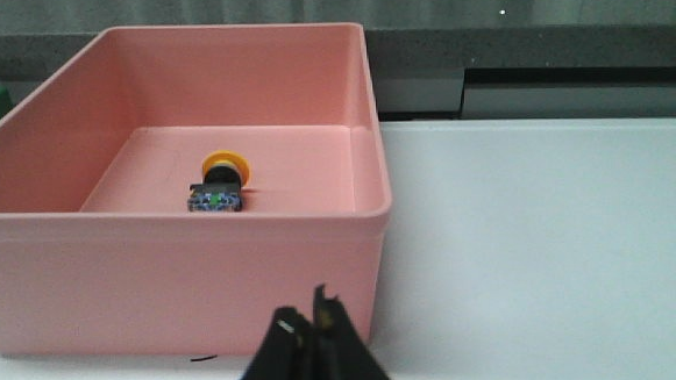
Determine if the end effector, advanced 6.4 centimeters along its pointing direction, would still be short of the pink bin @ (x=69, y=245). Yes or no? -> yes
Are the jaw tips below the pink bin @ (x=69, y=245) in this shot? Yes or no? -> Yes.
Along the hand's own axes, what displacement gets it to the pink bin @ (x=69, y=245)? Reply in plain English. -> The hand-frame displacement from the fingertips to the pink bin @ (x=69, y=245) is 0.116 meters to the left, 0.052 meters down and 0.154 meters forward.
